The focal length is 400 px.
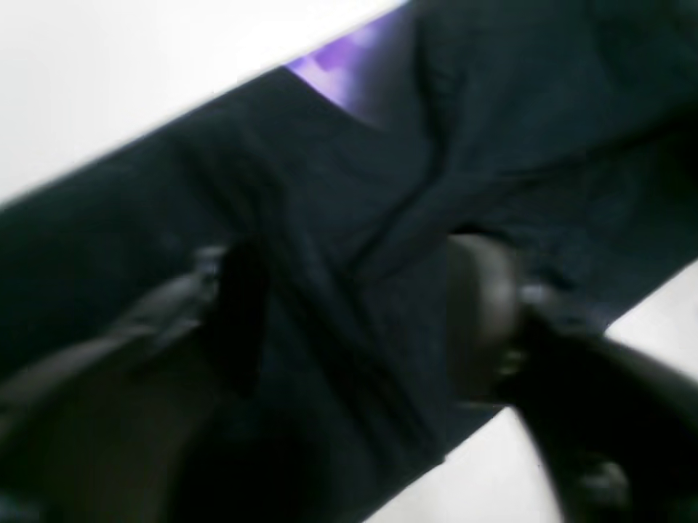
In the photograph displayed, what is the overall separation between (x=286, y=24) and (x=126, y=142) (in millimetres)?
83

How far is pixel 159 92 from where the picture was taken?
0.156 m

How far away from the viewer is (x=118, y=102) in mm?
152

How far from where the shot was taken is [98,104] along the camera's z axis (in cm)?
15.0

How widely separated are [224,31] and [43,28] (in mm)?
65

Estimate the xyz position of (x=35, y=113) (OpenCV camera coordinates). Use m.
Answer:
(-0.113, -0.054, 0.145)

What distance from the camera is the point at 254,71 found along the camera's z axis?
6.50 inches

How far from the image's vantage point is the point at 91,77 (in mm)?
151

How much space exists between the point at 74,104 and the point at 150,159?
1.25 inches

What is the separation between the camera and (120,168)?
0.152 m

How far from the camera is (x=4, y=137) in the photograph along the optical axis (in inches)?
5.61

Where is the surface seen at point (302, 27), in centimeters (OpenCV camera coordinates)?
(-2.0, -10.1, 17.2)

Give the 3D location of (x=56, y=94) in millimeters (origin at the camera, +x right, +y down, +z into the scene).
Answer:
(-107, -61, 147)

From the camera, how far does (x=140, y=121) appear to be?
6.05 inches

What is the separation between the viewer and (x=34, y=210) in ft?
0.472
